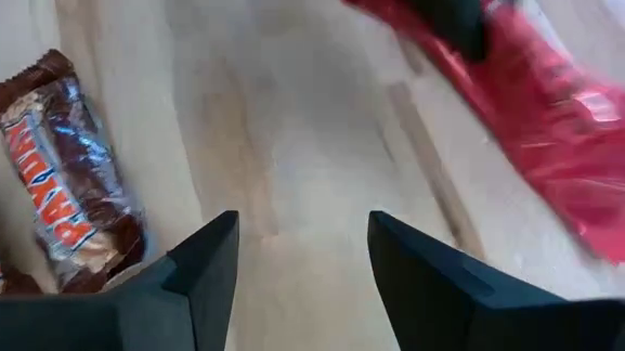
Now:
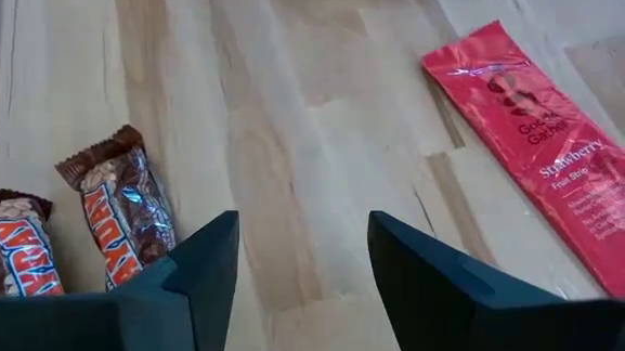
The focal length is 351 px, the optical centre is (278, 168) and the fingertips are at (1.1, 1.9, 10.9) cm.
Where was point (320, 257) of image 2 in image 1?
[276, 192]
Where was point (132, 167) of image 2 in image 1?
[62, 96]
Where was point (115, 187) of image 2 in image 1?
[41, 118]
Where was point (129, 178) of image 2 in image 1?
[58, 108]
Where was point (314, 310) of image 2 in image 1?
[269, 246]
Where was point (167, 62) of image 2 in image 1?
out of view
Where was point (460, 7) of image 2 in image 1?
out of view
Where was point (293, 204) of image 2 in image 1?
[246, 138]
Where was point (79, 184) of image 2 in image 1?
out of view
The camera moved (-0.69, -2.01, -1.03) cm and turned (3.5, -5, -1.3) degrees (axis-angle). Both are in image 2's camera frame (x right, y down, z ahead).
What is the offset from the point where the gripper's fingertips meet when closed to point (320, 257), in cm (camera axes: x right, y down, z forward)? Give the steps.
In image 1: (276, 192)
Lens distortion: small
Corrected for the turn = (276, 192) rotated by (-3.5, 5, 1.3) degrees = (306, 214)
Parallax in y = 214 - 257 = -43 px
Pixels from centre = 214 - 168 = 46 px
Depth = (focal length · move down - pixels from centre · move ahead) / parallax = (351 · (-2.01) - 46 · (-1.03)) / (-43) = (-705.51 - (-47.38)) / (-43) = -658.13 / (-43) = 15.3 cm
Right of the camera = (x - centre x) · depth / focal length = (320 - 278) · 15.3 / 351 = 1.8 cm
Down from the camera = (y - centre y) · depth / focal length = (257 - 168) · 15.3 / 351 = 3.9 cm
Offset = (right, down, depth) - fingertips = (1.8, 3.9, 15.3) - (1.1, 1.9, 10.9) = (0.7, 2.0, 4.4) cm
Would closing now pinch that exact spot? no
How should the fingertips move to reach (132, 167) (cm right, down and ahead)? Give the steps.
In image 1: (62, 96)
Lens distortion: small
Corrected for the turn = (62, 96) rotated by (-3.5, 5, 1.3) degrees = (105, 117)
Parallax in y = 117 - 167 = -50 px
Pixels from centre = 117 - 168 = -51 px
Depth = (focal length · move down - pixels from centre · move ahead) / parallax = (351 · (-2.01) - (-51) · (-1.03)) / (-50) = (-705.51 - 52.53) / (-50) = -758.04 / (-50) = 15.2 cm
Right of the camera = (x - centre x) · depth / focal length = (132 - 278) · 15.2 / 351 = -6.3 cm
Down from the camera = (y - centre y) · depth / focal length = (167 - 168) · 15.2 / 351 = 0.0 cm
Offset = (right, down, depth) - fingertips = (-6.3, 0.0, 15.2) - (1.1, 1.9, 10.9) = (-7.4, -1.9, 4.3) cm
Would closing now pinch that exact spot? no
